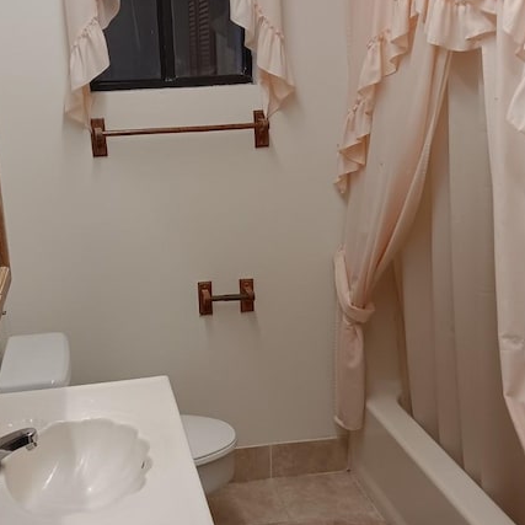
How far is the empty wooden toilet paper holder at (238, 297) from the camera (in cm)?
306.6
